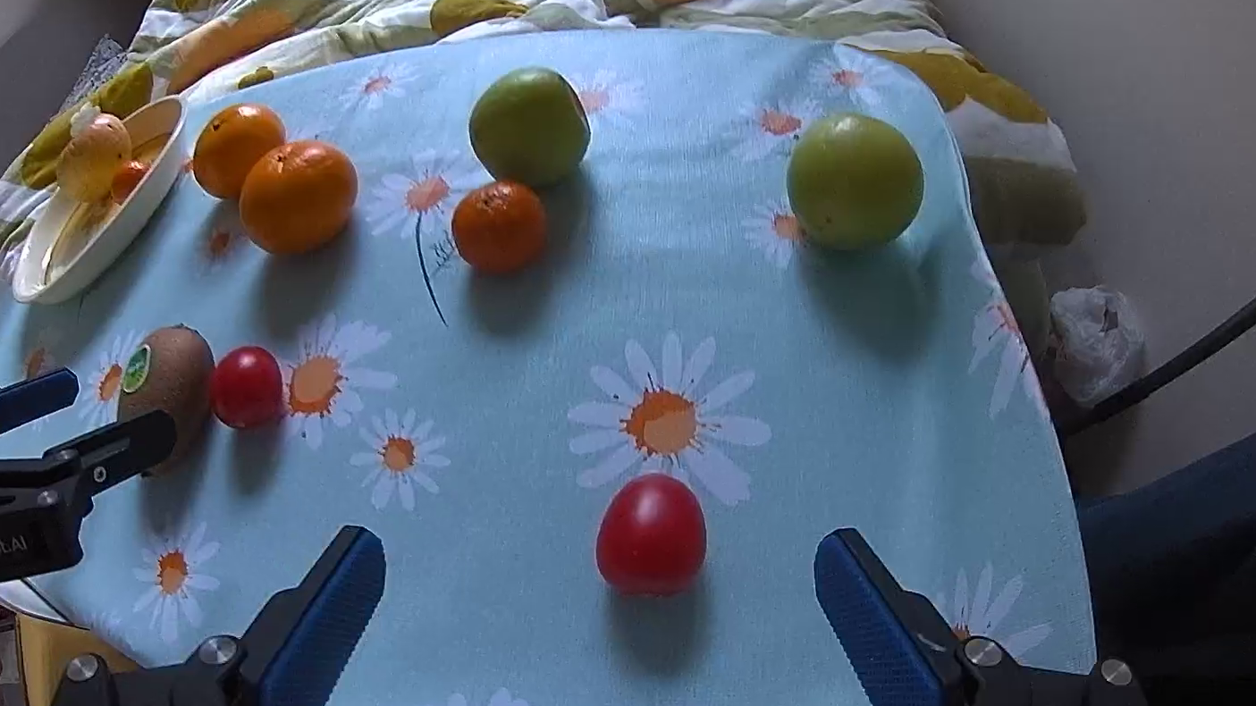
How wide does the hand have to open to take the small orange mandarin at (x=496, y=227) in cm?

My estimate is 3.5 centimetres.

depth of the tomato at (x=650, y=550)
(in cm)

It's roughly 13.6 centimetres from the lens.

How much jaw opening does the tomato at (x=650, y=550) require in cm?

Roughly 2.9 centimetres.

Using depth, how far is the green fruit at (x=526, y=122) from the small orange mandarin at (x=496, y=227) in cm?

Best guess: 4.5 centimetres.

